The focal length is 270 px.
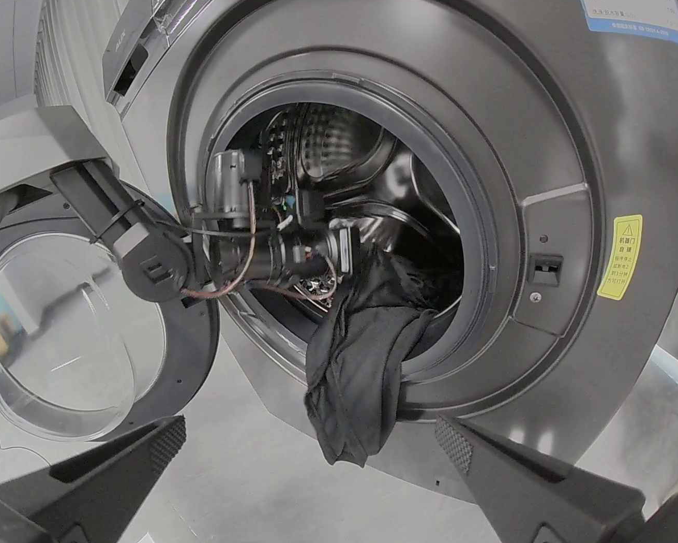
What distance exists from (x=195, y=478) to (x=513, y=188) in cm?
78.2

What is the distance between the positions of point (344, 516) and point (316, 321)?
38.4cm

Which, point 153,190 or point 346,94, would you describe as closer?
point 346,94

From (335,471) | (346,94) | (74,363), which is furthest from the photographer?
(335,471)

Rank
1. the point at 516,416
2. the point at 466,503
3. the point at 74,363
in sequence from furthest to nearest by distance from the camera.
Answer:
1. the point at 466,503
2. the point at 74,363
3. the point at 516,416

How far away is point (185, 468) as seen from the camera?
19.91 inches

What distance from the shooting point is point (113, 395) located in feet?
1.042

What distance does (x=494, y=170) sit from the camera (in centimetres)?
14.9

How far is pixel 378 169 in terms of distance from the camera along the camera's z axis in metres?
0.472

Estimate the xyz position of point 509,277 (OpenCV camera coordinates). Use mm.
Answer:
(119, 3, 173)

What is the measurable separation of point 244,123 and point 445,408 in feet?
1.155

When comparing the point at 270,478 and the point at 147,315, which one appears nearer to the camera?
the point at 147,315

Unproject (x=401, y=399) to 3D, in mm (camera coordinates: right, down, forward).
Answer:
(78, 154, 305)

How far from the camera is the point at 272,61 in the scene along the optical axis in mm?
175

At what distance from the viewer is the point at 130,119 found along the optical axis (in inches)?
11.40

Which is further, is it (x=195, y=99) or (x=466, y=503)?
(x=466, y=503)

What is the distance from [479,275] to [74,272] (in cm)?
42.7

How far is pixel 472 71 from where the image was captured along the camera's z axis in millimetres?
123

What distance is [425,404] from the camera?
0.285m

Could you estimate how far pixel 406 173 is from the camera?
17.62 inches

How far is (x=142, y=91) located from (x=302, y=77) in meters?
0.247

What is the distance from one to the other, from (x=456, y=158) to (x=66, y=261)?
0.411m

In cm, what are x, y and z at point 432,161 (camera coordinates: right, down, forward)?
(6.0, -6.9, 16.2)
